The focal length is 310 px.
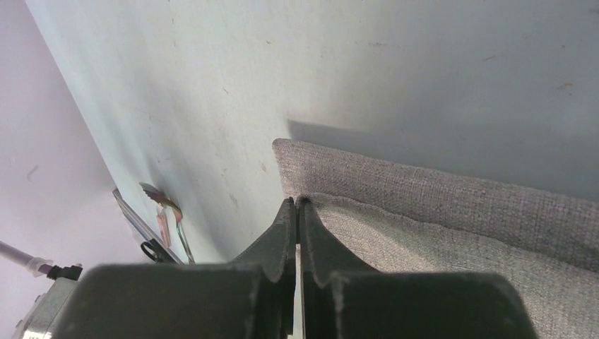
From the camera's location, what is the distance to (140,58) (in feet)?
0.84

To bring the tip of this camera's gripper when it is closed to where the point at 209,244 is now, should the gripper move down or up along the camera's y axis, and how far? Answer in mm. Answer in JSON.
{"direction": "down", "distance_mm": 74}

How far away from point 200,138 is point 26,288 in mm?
771

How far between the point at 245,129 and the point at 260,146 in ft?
0.05

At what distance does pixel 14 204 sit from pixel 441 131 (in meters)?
0.82

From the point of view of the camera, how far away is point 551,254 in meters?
0.09

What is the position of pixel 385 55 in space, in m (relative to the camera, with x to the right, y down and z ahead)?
(0.029, -0.039, 0.104)

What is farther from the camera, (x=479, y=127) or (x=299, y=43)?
(x=299, y=43)

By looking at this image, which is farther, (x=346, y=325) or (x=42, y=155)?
(x=42, y=155)

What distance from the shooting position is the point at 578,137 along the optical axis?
0.256 ft

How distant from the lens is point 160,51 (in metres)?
0.22

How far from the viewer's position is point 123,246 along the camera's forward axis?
0.83 meters

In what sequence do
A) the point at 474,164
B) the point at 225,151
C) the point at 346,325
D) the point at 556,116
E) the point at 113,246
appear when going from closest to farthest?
the point at 346,325 → the point at 556,116 → the point at 474,164 → the point at 225,151 → the point at 113,246

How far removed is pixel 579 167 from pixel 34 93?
77.2 centimetres

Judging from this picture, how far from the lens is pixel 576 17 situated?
6.8 centimetres

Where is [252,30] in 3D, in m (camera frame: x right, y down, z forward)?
(-0.024, -0.066, 0.144)

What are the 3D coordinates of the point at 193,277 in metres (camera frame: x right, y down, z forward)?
(-0.012, 0.012, 0.032)

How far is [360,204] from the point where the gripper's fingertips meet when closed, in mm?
32

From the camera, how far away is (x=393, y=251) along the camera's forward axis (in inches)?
5.13

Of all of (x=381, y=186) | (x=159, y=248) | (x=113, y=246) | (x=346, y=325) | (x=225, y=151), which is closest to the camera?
(x=346, y=325)

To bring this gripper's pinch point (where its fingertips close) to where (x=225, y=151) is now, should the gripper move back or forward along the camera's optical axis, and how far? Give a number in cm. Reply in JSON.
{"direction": "forward", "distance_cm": 7.4}

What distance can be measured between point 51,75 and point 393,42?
711mm

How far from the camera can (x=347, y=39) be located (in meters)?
0.11

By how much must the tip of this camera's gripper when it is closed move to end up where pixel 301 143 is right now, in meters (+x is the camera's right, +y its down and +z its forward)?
(0.001, -0.030, 0.001)

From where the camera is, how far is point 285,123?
0.16m

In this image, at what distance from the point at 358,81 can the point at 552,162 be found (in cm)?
6.6

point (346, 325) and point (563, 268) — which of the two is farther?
point (563, 268)
